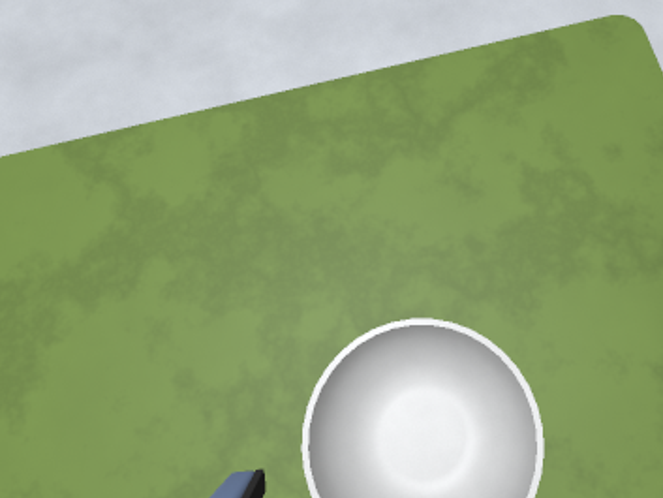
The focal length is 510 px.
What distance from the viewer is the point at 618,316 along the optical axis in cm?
24.9

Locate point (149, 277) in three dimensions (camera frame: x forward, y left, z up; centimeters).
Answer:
(30.8, 9.9, -1.7)

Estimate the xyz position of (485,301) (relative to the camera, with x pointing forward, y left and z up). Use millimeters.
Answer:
(266, -85, -29)

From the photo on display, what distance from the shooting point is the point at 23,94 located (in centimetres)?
36.4

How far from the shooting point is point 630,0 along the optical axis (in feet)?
0.993

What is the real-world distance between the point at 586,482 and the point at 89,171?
330 millimetres

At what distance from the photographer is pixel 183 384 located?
28.6 cm

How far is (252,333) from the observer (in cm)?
28.6

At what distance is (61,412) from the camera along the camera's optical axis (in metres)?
0.295

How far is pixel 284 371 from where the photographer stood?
0.277 m

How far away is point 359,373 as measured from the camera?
25.3 cm
